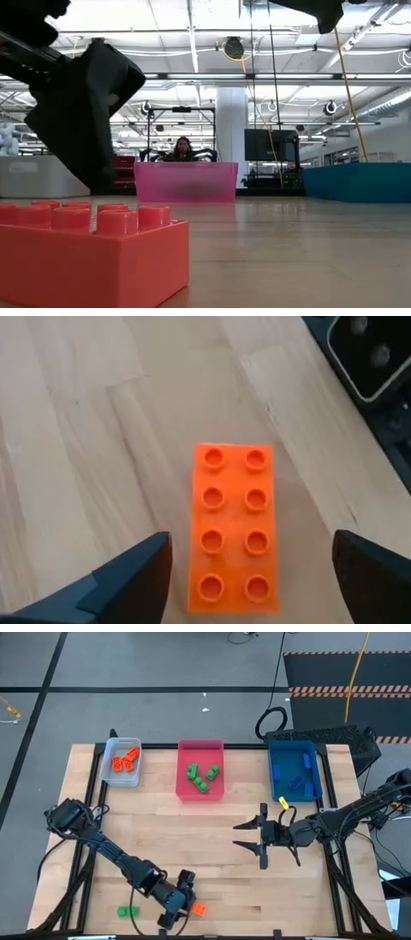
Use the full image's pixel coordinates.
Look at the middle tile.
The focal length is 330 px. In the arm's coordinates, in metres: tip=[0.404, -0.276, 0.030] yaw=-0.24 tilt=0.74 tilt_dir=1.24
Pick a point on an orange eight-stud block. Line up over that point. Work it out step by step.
Orange eight-stud block: pixel (235, 527)
Spot straight below the gripper: (248, 556)
Offset right in the image ≈ -0.005 m
Offset up in the image ≈ 0.010 m
Image right, in the arm's axes = (cos(yaw), sin(yaw)) = (cos(-0.24), sin(-0.24)) = (0.971, -0.238)
Image up, in the arm's axes = (-sin(yaw), cos(yaw)) = (0.238, 0.971)
Move = offset right × image right + offset up × image up = -0.005 × (0.971, -0.238) + 0.010 × (0.238, 0.971) = (-0.002, 0.011) m
Goal = tip + move = (0.404, -0.276) + (-0.002, 0.011) = (0.402, -0.265) m
Length of the move = √((-0.002)² + 0.011²) = 0.011 m
Lined up before the move (within 0.02 m)? 0.011 < 0.02, so yes
